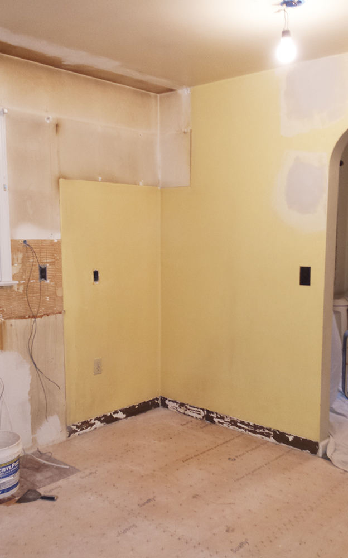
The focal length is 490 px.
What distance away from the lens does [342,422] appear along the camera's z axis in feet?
12.0

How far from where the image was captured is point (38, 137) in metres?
3.20

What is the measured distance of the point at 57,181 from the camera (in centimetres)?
332

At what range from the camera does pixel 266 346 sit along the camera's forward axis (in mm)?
3414

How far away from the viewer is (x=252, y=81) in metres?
3.35

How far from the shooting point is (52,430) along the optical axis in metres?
3.37

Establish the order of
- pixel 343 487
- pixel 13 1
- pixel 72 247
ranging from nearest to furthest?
pixel 13 1 < pixel 343 487 < pixel 72 247

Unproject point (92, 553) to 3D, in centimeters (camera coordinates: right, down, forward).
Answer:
(-37, 125, 223)

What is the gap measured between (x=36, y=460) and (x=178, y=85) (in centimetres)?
282

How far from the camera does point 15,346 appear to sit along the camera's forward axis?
3.14 meters

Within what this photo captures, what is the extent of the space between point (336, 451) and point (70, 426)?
182 centimetres

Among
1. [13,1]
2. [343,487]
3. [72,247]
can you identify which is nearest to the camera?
[13,1]

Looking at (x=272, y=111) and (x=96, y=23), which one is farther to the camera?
(x=272, y=111)

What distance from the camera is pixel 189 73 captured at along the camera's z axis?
131 inches

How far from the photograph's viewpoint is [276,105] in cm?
324

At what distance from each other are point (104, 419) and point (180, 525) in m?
1.39

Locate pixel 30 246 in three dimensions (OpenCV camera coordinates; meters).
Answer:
(-0.93, -0.21, 3.18)

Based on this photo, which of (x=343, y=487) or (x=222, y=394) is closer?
(x=343, y=487)

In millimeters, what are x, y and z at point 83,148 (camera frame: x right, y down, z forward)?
(-639, -928, 3471)

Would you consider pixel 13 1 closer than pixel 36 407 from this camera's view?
Yes

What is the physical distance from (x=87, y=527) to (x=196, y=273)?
6.49ft

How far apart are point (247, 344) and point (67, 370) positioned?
130cm

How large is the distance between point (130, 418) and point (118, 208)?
1.64 metres
